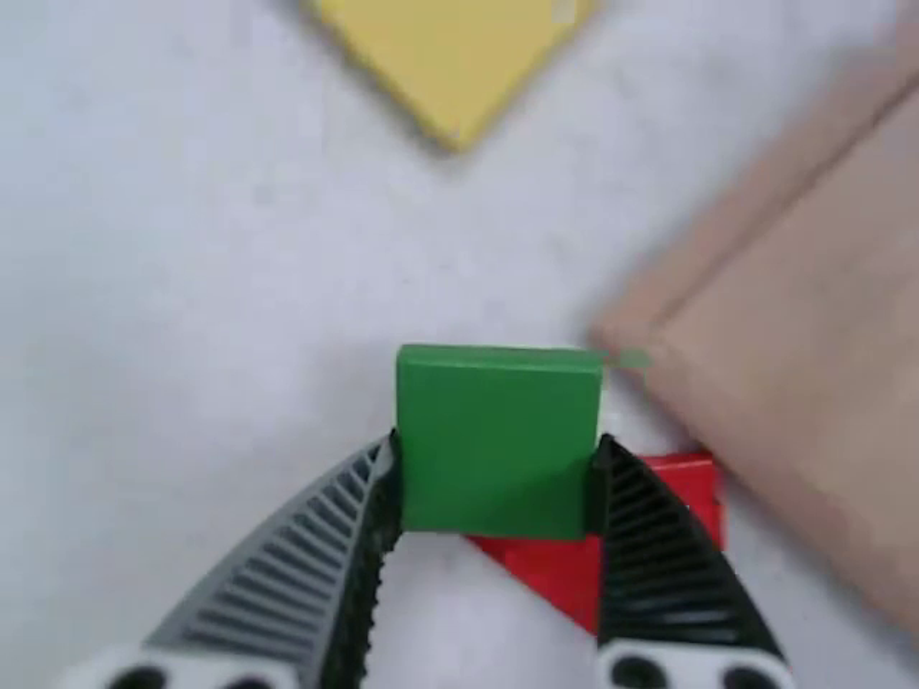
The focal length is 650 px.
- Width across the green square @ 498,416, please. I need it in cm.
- The width across the green square @ 498,416 works out to 3.5 cm.
